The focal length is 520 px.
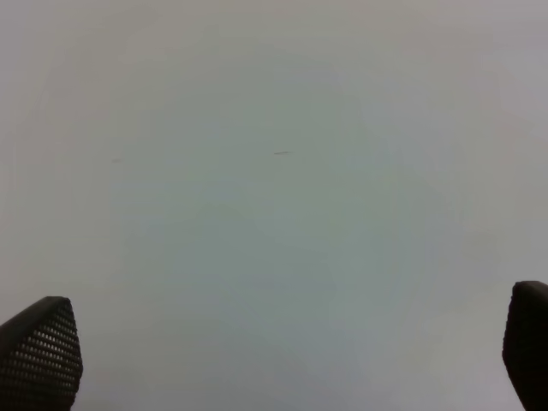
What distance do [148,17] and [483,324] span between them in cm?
43.4

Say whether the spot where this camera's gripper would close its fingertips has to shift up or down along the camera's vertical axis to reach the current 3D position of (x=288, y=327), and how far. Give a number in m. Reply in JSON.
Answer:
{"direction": "down", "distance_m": 0.058}

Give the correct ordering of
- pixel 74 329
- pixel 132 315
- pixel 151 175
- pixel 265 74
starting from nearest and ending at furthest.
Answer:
pixel 74 329, pixel 132 315, pixel 151 175, pixel 265 74

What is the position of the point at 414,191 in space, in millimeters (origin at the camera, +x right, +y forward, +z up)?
(114, 431, 13)

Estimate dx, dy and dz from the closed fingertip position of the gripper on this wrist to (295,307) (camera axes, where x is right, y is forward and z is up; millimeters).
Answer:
(10, 258, -45)

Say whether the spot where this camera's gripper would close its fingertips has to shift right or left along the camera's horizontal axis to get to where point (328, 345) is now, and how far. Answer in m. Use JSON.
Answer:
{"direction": "right", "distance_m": 0.032}

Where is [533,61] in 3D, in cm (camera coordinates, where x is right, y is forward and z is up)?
(24.8, 50.9, 14.0)

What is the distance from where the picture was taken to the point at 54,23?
0.541m

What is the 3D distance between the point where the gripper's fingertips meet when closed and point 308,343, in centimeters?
25.3

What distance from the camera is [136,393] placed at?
0.347m

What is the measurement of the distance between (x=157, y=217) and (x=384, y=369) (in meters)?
0.207

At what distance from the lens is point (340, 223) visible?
0.415 meters

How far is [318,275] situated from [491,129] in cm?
21.2

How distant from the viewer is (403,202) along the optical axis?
42.6cm

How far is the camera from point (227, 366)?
1.167ft

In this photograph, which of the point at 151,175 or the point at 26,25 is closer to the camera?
the point at 151,175

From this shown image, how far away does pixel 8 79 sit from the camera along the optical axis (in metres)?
0.500

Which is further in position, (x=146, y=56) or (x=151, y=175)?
(x=146, y=56)

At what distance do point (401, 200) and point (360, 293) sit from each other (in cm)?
9.0

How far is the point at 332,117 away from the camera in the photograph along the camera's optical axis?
0.476m

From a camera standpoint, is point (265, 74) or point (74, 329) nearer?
point (74, 329)

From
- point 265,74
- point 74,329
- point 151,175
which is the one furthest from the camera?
point 265,74

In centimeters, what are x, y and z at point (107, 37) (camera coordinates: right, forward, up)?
(-17.1, 53.2, 17.1)

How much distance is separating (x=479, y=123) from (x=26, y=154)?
397mm

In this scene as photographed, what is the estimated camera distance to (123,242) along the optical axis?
40.9 cm

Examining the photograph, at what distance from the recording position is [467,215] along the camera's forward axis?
0.418 metres

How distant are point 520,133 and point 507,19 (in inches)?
6.09
